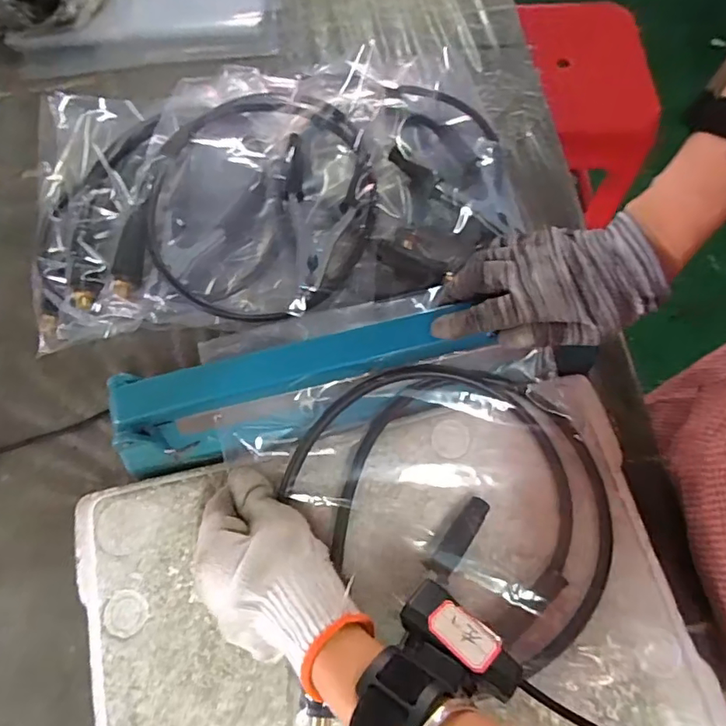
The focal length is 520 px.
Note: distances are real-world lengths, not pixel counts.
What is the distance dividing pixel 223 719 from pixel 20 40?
0.734 m

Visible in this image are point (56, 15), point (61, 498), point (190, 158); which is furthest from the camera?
point (56, 15)

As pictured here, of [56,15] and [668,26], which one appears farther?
[668,26]

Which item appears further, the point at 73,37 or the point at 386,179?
the point at 73,37

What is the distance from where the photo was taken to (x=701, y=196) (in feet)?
1.037

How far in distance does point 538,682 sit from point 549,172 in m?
0.467

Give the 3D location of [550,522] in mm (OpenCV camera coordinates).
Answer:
(136, 116, 379)

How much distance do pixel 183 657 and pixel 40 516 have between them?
7.35 inches

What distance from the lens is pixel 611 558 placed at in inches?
14.52

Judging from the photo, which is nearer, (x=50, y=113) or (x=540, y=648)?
(x=540, y=648)

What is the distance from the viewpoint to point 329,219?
0.511m

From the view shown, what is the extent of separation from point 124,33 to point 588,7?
31.02 inches

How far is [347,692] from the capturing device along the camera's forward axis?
10.25 inches

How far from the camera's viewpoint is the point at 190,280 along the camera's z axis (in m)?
0.468

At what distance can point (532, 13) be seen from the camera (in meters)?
0.920

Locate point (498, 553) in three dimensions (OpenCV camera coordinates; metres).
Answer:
(0.096, 0.135, 0.371)

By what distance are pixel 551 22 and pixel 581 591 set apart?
3.135ft

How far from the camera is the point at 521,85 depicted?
1.967ft

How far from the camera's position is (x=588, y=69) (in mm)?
896

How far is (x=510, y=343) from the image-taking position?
353mm

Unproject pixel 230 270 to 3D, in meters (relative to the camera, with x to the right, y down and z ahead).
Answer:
(-0.121, -0.084, 0.478)

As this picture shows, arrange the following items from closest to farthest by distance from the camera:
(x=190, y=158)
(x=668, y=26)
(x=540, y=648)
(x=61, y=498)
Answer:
(x=540, y=648), (x=61, y=498), (x=190, y=158), (x=668, y=26)

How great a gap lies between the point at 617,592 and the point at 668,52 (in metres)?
1.945
